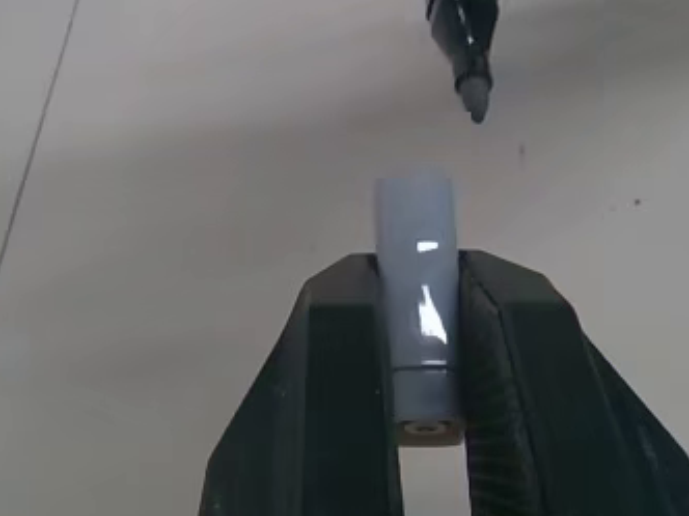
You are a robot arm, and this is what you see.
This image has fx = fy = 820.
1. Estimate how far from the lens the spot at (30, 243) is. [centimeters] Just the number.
27.7
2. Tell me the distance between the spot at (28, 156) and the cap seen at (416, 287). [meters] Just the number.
0.251
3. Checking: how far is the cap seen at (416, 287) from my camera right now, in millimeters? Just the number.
92
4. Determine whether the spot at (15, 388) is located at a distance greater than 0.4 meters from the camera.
no
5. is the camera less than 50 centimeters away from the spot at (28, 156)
yes
